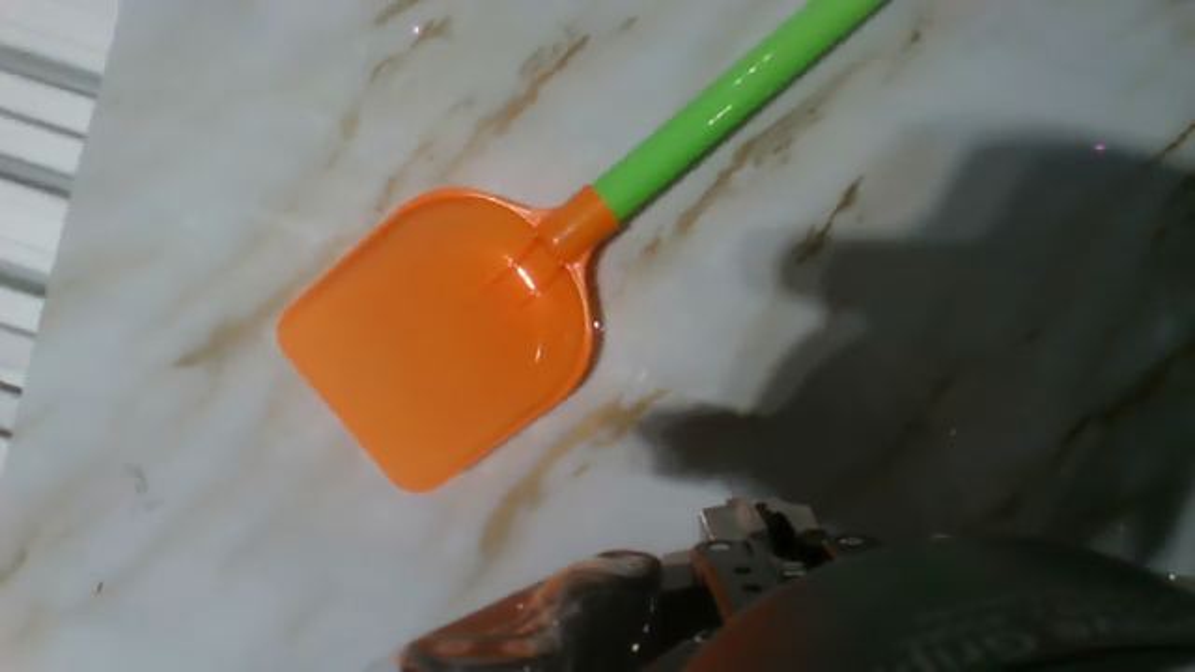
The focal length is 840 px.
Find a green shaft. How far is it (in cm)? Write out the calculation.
Location: (686, 142)
Endpoints: (723, 75), (753, 111)
Size in pixels = √((753 − 723)² + (111 − 75)²) = 47 px
Real size ≈ 1.9 cm
Distance from the camera = focal length × real size / size in pixels = 840 × 1.9 / 47 = 34.0 cm
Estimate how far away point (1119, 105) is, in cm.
36.5
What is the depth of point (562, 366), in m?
0.350
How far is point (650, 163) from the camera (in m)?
0.334
